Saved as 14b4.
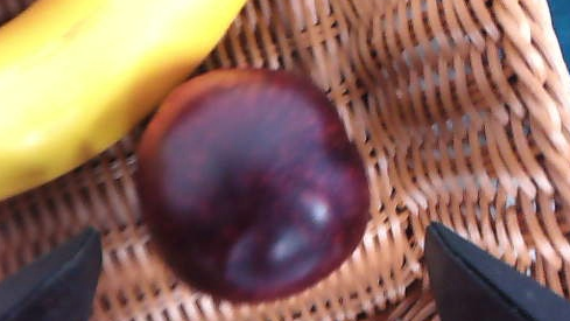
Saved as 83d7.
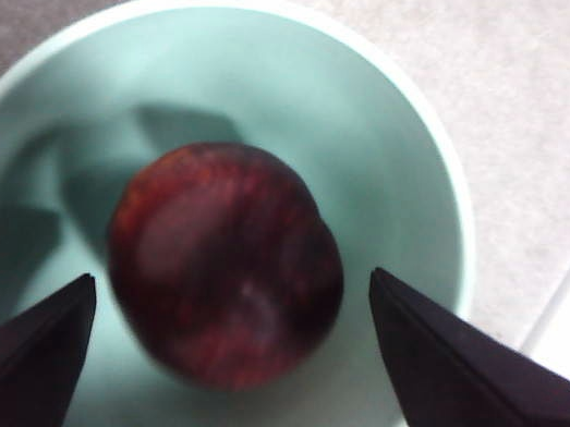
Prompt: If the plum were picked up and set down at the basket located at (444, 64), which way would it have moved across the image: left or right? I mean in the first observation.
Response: right

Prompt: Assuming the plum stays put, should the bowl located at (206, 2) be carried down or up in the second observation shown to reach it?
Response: down

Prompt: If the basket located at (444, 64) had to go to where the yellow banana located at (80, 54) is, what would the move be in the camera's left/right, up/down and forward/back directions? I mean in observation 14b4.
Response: left 9.5 cm; up 0.1 cm; back 1.7 cm

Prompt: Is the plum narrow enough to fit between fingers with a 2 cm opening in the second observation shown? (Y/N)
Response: N

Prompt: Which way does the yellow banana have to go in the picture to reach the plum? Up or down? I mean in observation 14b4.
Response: down

